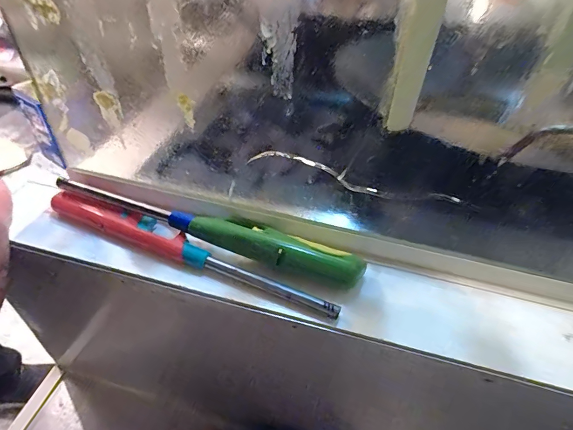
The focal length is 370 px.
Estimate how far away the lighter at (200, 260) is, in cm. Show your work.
Opposite edges: (52, 198), (340, 307)
Physical span: about 25.1 cm
Span in pixels = sqrt((340 - 52)^2 + (307 - 198)^2) = 308 px
Distance = focal length * physical span / span in pixels = 370 * 25.1 / 308 = 30.2 cm
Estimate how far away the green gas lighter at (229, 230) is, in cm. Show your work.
Opposite edges: (58, 177), (362, 277)
Physical span: about 26.3 cm
Span in pixels = sqrt((362 - 58)^2 + (277 - 177)^2) = 320 px
Distance = focal length * physical span / span in pixels = 370 * 26.3 / 320 = 30.4 cm
